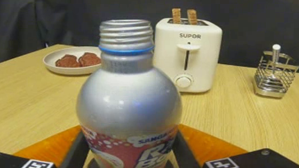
From where this photo was taken, how far away is the silver bottle at [128, 106]?
~3.7 inches

For the log: distance between the silver bottle at [128, 106] and the white toaster at [188, 54]?
~11.5 inches

Estimate the distance from the camera to the wooden table at [0, 106].
~11.6 inches

